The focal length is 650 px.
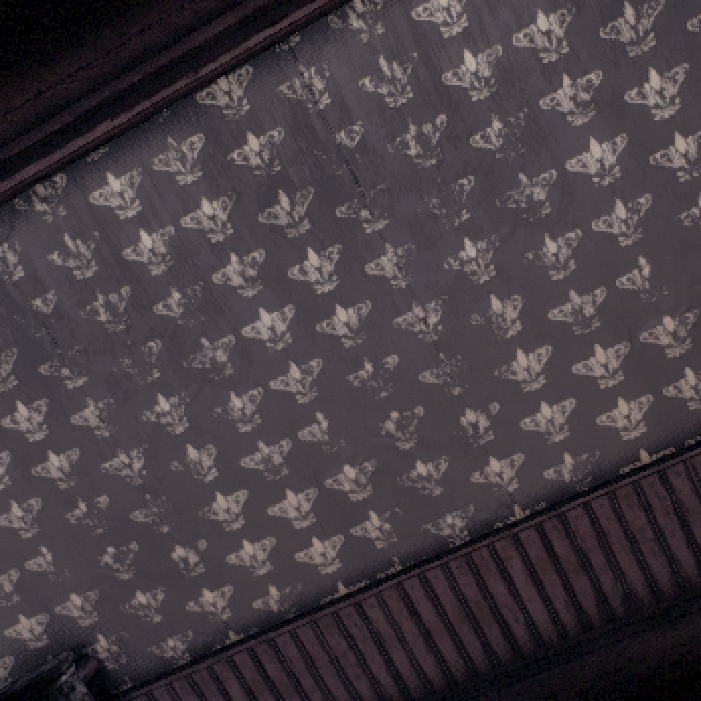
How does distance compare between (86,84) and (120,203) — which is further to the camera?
(120,203)

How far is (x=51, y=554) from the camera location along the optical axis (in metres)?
4.33

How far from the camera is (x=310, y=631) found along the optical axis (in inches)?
157

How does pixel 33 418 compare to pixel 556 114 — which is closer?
pixel 556 114

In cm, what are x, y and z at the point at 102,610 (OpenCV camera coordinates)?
(-155, 169, 431)

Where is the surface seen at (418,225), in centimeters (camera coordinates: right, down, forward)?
(39, -66, 360)

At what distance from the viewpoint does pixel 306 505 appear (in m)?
3.93

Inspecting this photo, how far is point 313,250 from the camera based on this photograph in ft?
12.3

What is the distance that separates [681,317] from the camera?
131 inches

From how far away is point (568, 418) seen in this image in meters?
3.53

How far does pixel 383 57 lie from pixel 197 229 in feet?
4.45

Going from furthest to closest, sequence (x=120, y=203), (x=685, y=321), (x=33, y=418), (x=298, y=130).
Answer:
(x=33, y=418), (x=120, y=203), (x=298, y=130), (x=685, y=321)

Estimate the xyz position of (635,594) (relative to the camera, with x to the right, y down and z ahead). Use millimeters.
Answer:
(1695, 1454, 3506)

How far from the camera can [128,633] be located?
4295mm

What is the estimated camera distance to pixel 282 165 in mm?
3726

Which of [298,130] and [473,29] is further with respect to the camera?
[298,130]

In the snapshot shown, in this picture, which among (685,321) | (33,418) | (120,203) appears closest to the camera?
(685,321)

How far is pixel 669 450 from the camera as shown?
134 inches

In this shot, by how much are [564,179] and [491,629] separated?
264 cm

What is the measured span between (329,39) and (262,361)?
173 centimetres

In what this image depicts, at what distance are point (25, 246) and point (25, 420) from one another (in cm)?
102

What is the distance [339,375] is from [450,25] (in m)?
1.91

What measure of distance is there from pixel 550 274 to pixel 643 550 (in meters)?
1.69
